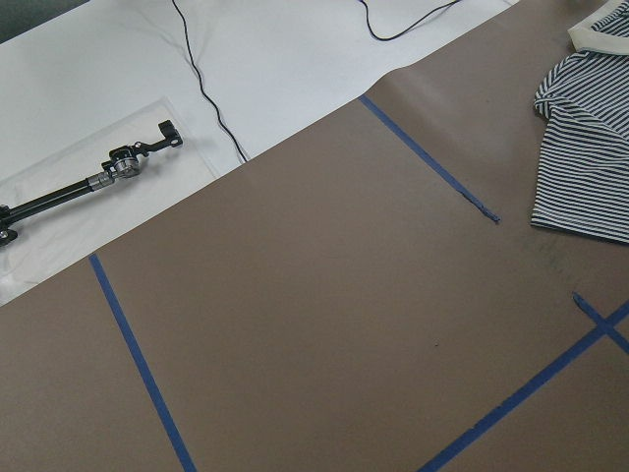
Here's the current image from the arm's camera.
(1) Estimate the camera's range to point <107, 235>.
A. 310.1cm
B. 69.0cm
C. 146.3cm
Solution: B. 69.0cm
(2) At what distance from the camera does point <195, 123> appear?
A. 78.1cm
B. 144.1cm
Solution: A. 78.1cm
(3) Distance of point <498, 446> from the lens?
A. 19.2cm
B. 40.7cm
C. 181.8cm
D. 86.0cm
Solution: B. 40.7cm
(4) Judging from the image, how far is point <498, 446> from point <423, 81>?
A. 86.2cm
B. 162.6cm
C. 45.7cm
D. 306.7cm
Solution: C. 45.7cm
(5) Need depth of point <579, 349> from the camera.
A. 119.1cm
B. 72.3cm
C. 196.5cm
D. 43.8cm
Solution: D. 43.8cm
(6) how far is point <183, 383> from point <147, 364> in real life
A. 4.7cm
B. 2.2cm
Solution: A. 4.7cm
